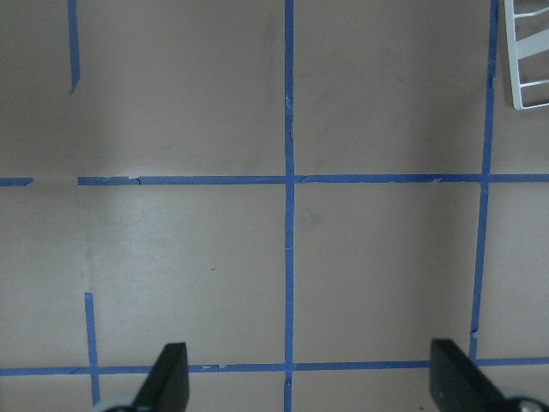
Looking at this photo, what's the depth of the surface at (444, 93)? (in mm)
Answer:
467 mm
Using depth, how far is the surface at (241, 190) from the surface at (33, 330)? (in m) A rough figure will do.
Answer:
0.31 m
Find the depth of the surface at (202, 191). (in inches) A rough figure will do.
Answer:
19 in
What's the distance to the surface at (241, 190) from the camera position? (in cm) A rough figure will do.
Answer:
48 cm
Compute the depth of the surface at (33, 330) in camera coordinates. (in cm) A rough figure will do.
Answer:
49 cm
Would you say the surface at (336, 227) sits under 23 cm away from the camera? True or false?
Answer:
false
